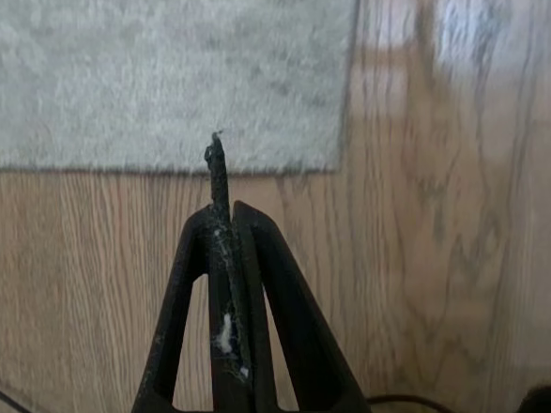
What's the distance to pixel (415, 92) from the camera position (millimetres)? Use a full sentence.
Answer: In camera coordinates, pixel (415, 92) has a depth of 515 millimetres.
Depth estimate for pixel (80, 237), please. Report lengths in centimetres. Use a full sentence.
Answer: The range from the camera to pixel (80, 237) is 50.1 centimetres.
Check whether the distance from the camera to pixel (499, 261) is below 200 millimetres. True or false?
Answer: false
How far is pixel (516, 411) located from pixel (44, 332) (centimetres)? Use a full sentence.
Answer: The distance separating pixel (516, 411) and pixel (44, 332) is roughly 44.2 centimetres.
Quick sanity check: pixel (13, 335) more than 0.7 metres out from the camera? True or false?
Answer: false
